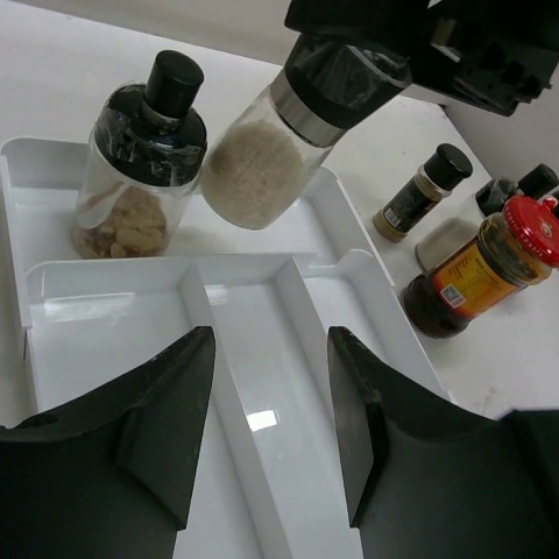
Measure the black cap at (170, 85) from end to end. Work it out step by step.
Physical size ≈ 3.1 cm
Endpoints: (158, 113), (185, 56)
Apparent size = √((185 − 158)² + (113 − 56)²) = 63 px
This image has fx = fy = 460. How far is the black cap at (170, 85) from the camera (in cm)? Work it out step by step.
Distance from the camera = focal length × physical size ÷ apparent size = 460 × 3.1 ÷ 63 = 22.6 cm
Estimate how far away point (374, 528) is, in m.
0.08
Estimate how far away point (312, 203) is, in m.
0.44
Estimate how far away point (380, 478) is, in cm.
7.4
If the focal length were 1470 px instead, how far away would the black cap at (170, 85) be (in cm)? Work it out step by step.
Distance from the camera = focal length × physical size ÷ apparent size = 1470 × 3.1 ÷ 63 = 72.3 cm
